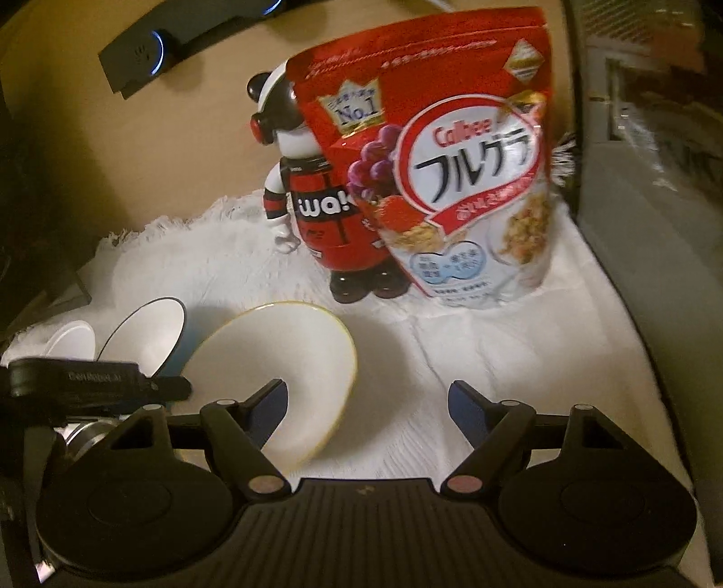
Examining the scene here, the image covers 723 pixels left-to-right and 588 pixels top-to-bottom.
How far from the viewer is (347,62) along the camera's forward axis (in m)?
0.18

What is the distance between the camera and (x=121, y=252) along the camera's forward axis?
420 millimetres

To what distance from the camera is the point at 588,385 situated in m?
0.21

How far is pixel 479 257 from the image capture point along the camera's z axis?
25.6 cm

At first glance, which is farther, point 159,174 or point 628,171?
point 159,174

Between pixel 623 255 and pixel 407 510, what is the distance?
0.27 meters

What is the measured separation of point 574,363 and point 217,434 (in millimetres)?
253

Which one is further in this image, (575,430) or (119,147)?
(119,147)

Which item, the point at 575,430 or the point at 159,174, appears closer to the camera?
the point at 575,430

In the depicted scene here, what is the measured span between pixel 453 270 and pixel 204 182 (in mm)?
337

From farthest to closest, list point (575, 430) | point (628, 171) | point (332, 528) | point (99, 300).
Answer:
point (99, 300) → point (628, 171) → point (575, 430) → point (332, 528)

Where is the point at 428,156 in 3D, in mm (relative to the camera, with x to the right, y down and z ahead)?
(45, -107, 225)

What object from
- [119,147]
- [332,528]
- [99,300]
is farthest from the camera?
[99,300]

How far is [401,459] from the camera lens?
0.22 metres

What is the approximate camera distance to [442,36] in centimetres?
17.5

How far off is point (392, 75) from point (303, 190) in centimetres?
11.7

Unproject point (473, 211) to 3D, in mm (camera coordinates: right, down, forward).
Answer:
(82, -71, 241)

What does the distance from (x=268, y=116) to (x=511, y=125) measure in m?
0.19

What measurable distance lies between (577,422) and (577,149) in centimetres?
28.7

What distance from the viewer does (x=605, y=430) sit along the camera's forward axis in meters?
0.07

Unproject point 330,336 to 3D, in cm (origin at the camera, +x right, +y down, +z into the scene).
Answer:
(-2.6, 2.3, 25.4)

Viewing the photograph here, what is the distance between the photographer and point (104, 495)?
4.1cm

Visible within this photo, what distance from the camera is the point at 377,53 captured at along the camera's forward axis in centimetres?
17.9
